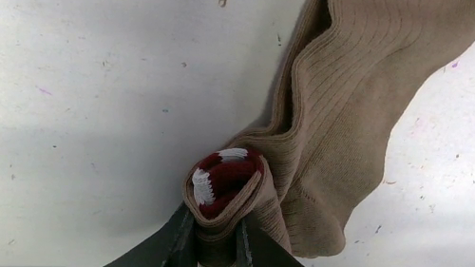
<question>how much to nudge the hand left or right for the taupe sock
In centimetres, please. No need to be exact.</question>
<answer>right by 6 cm</answer>
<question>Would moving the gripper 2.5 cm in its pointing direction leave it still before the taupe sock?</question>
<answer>yes</answer>
